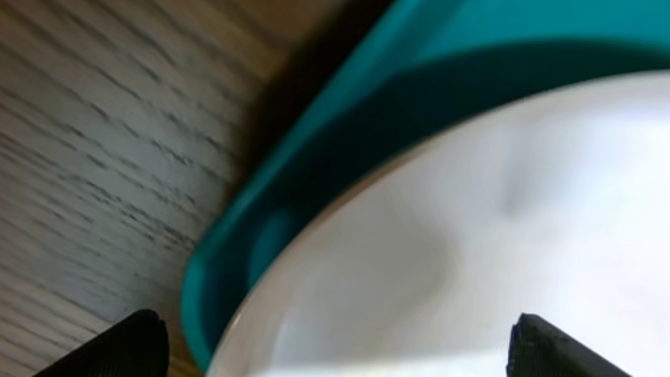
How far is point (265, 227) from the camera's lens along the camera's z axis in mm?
112

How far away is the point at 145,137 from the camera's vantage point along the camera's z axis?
115 mm

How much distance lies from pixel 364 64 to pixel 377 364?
0.264ft

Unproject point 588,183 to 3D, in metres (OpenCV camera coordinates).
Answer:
(0.058, -0.001, 0.108)

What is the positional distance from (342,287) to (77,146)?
7.3 centimetres

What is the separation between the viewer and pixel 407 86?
10.4cm

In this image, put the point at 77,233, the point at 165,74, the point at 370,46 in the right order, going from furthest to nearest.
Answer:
the point at 77,233, the point at 165,74, the point at 370,46

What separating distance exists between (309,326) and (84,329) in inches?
3.03

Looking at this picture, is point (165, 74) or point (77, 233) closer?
point (165, 74)

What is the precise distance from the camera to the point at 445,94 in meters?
0.106

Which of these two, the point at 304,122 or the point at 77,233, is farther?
the point at 77,233

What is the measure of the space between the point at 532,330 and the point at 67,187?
113mm

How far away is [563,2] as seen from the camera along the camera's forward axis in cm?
9.7

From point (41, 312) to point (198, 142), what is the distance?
0.251 feet

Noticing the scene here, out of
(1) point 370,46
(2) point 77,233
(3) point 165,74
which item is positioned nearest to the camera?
(1) point 370,46

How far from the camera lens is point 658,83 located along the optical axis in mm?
88

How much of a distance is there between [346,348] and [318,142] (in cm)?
5.6

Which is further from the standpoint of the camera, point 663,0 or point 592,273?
point 592,273

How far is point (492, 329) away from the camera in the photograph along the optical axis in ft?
0.421

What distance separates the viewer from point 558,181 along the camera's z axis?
0.349 ft

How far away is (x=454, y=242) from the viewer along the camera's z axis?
11.2cm

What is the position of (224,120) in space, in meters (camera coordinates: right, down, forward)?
(-0.026, -0.016, 0.113)

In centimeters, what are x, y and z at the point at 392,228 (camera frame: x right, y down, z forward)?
(1.3, 0.9, 10.5)
